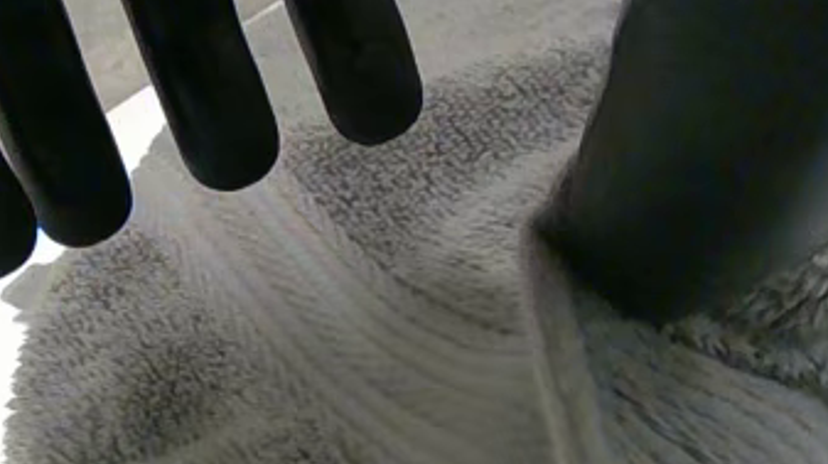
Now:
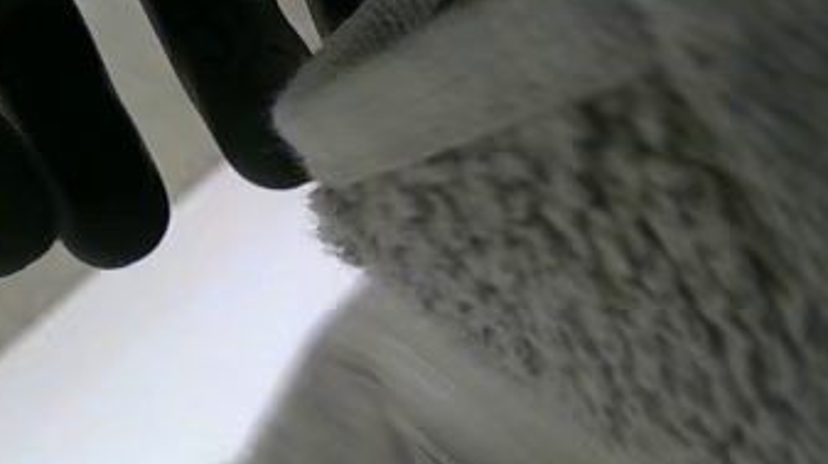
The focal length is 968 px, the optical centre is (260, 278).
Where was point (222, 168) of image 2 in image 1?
hidden
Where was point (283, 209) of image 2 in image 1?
hidden
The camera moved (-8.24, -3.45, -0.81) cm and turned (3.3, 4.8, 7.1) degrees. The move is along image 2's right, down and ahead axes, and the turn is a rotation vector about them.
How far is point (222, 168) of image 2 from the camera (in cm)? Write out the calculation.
Match in image 1: hidden, so can't triangulate
Depth ≈ 68.0 cm
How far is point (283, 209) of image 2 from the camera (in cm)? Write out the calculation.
Match in image 1: hidden, so can't triangulate
Depth ≈ 53.1 cm
